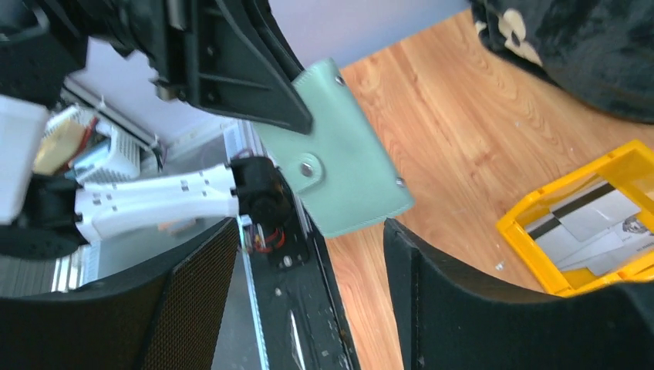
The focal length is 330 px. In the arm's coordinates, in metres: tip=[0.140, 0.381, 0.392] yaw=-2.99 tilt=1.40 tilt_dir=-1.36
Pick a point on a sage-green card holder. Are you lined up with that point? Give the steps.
Sage-green card holder: at (344, 179)
Spot straight below the gripper: (404, 326)
Gap right in the image ≈ 0.004 m
Gap up in the image ≈ 0.052 m
Image right, in the arm's axes = (cos(yaw), sin(yaw)) = (cos(-2.99), sin(-2.99)) = (-0.989, -0.151)
Image up, in the arm's axes = (-sin(yaw), cos(yaw)) = (0.151, -0.989)
Move = gap right * image right + gap up * image up = 0.004 * (-0.989, -0.151) + 0.052 * (0.151, -0.989) = (0.004, -0.052) m
Goal = tip + move = (0.140, 0.381) + (0.004, -0.052) = (0.144, 0.329) m
Length of the move = sqrt(0.004^2 + (-0.052)^2) = 0.052 m
Lined up (within 0.02 m)? 0.052 >= 0.02, so no
